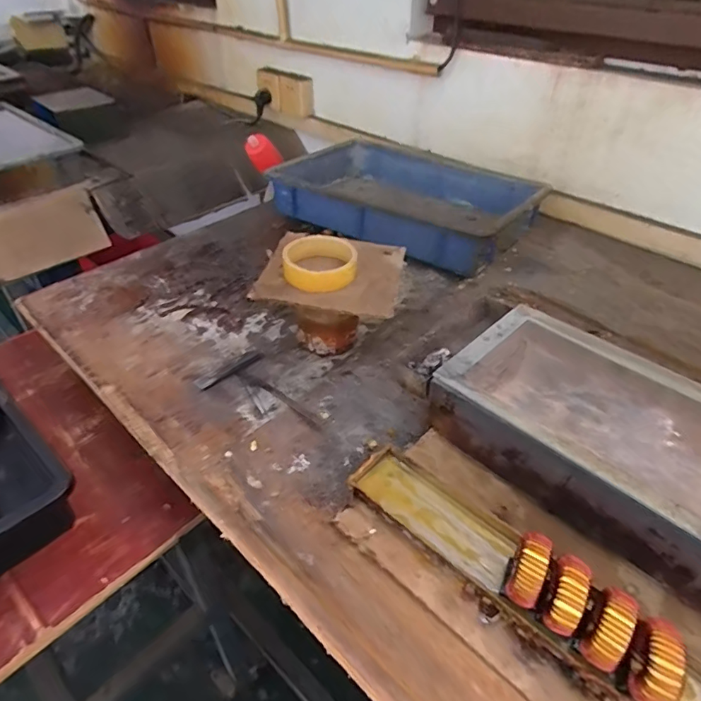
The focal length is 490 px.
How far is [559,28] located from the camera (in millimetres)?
818

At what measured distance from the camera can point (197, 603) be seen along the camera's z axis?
748 mm

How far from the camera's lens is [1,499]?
1.923 ft

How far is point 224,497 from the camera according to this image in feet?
1.521

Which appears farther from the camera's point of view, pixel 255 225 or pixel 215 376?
pixel 255 225

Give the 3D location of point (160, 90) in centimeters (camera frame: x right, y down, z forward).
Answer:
(-56.2, -76.9, 145.4)

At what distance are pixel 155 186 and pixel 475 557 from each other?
1.027 metres

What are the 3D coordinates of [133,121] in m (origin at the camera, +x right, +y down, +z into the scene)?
(-0.575, -0.607, 1.298)

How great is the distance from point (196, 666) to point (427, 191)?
1136mm

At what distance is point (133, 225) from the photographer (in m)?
1.089

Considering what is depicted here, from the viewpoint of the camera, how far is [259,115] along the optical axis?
1.327 m

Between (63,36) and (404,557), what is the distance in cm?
207.5

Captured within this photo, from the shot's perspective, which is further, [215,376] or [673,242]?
[673,242]

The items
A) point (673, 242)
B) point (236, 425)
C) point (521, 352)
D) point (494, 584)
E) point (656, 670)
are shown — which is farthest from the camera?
point (673, 242)

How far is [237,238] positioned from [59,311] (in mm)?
315

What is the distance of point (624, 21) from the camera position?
750 mm

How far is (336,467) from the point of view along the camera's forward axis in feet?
1.601

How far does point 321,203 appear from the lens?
827 mm

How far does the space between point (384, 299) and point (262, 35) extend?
1.021 meters

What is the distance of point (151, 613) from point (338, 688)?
47.7 centimetres

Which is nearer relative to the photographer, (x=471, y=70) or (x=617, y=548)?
(x=617, y=548)

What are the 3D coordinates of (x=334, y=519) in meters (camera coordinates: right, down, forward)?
(-0.014, 0.151, 0.439)

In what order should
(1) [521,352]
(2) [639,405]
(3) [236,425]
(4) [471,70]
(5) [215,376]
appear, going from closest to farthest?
(2) [639,405], (1) [521,352], (3) [236,425], (5) [215,376], (4) [471,70]
